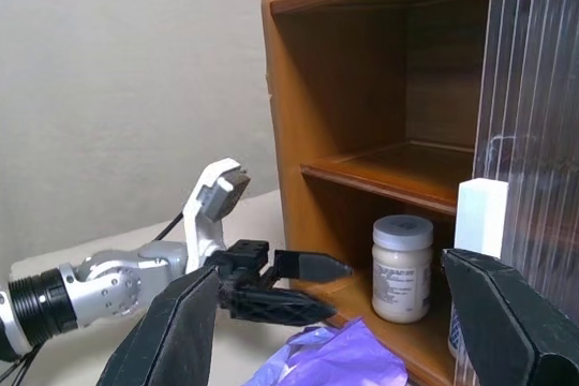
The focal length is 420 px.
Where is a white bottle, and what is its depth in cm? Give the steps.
Pixel: (402, 251)
Edge pixels: (399, 322), (403, 216)
Apparent size = √((403 − 399)² + (322 − 216)²) = 106 px
Real size ≈ 10.6 cm
Depth = focal length × real size ÷ apparent size = 420 × 10.6 ÷ 106 = 42.0 cm
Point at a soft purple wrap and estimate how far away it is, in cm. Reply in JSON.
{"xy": [328, 368], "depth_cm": 28.1}
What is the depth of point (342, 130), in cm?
46.2
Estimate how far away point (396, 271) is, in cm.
40.4
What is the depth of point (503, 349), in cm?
7.6
